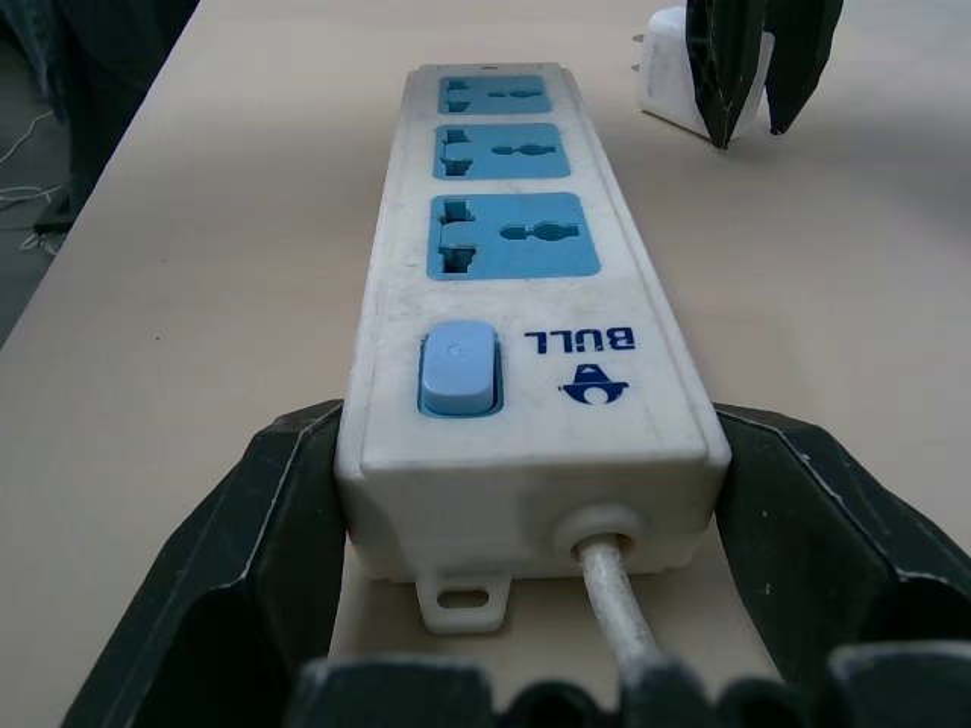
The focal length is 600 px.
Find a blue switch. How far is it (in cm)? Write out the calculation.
Pixel: (457, 370)
Endpoints: (419, 368), (499, 368)
Size in the image = 499 - 419 = 80 px
Real size ≈ 1.1 cm
Depth = focal length · real size / size in the image = 600 · 1.1 / 80 = 8.2 cm
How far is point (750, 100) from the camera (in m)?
0.20
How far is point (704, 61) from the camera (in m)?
0.20
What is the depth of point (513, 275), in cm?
10.5
